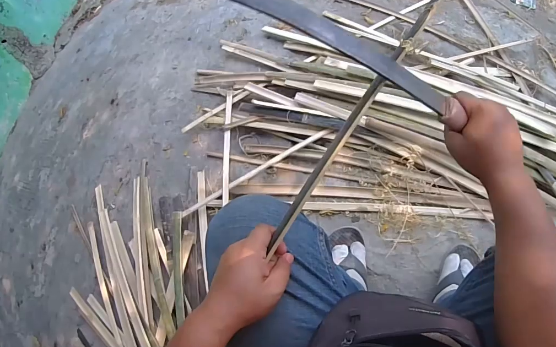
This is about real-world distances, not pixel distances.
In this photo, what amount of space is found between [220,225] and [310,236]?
121mm

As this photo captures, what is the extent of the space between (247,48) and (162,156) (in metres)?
0.43

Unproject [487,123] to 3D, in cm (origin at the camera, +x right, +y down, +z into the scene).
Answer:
(22.5, -6.3, 32.0)

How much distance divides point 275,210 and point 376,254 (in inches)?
15.96

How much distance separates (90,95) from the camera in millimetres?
1160

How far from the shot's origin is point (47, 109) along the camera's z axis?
121.6 cm

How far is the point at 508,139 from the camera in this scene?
30.8 centimetres

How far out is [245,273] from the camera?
0.34 metres

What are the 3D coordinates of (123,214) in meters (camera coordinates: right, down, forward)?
(-0.454, 0.103, 0.912)

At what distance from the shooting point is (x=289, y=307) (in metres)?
0.39

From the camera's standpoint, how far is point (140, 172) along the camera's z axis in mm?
942

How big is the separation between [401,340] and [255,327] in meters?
0.18

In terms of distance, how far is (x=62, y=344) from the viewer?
0.81m

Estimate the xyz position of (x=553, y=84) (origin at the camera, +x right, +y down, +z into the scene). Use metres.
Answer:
(0.830, -0.321, 0.774)

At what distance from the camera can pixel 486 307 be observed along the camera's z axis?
1.135 ft

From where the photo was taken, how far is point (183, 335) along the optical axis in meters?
0.33

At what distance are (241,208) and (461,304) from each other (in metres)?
0.32
